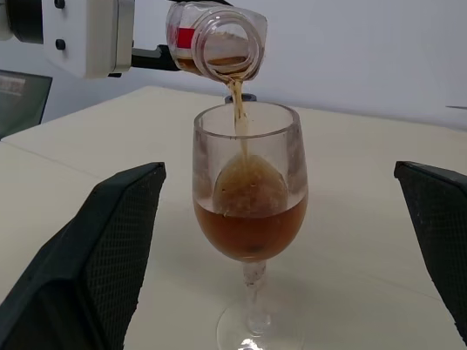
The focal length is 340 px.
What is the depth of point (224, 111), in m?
0.207
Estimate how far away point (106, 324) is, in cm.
6.3
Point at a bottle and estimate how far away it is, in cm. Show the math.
Pixel: (216, 40)
Endpoints: (167, 30), (263, 52)
Size in pixels = √((263 - 167)² + (52 - 30)²) = 98 px
True size ≈ 5.6 cm
Depth = focal length · true size / size in pixels = 340 · 5.6 / 98 = 19.4 cm
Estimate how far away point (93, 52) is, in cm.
16.5
